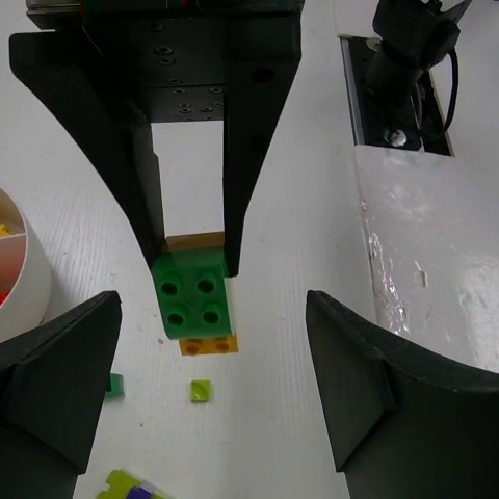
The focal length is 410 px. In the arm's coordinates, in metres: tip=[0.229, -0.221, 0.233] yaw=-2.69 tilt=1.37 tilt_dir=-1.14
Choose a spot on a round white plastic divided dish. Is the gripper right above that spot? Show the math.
Round white plastic divided dish: pixel (36, 283)
Spot straight below the gripper: (204, 335)
Error right in the picture ≈ -0.122 m
Error up in the picture ≈ 0.069 m
Picture right, in the arm's axes = (cos(yaw), sin(yaw)) = (cos(-2.69), sin(-2.69)) = (-0.900, -0.436)
Picture up, in the arm's axes = (-sin(yaw), cos(yaw)) = (0.436, -0.900)
Move = error right × picture right + error up × picture up = -0.122 × (-0.900, -0.436) + 0.069 × (0.436, -0.900) = (0.140, -0.009) m
Goal = tip + move = (0.229, -0.221) + (0.140, -0.009) = (0.369, -0.230) m
Distance to move = √(0.140² + (-0.009)²) = 0.140 m
Lined up (within 0.02 m)? 0.140 ≥ 0.02, so no
